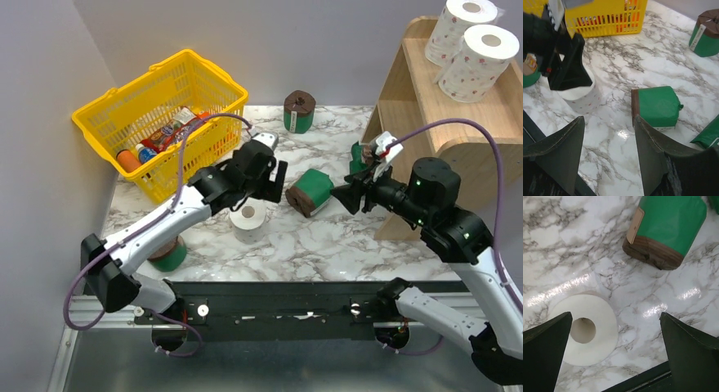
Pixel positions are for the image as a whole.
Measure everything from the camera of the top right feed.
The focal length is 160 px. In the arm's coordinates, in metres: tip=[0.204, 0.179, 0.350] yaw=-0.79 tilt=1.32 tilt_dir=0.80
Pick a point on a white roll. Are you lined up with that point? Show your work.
White roll: at (582, 96)
Spot straight below the gripper: (624, 157)
Gap right in the image ≈ -0.099 m
Gap up in the image ≈ 0.142 m
Image right, in the arm's axes = (cos(yaw), sin(yaw)) = (cos(-0.79), sin(-0.79)) = (0.704, -0.710)
Image up, in the arm's axes = (-sin(yaw), cos(yaw)) = (0.710, 0.704)
Move = gap right × image right + gap up × image up = -0.099 × (0.704, -0.710) + 0.142 × (0.710, 0.704) = (0.031, 0.170) m
Target = tip + move = (0.204, 0.179) + (0.031, 0.170) = (0.235, 0.349) m
Distance to move = √(0.031² + 0.170²) = 0.173 m
Lined up (within 0.02 m)? 0.173 ≥ 0.02, so no
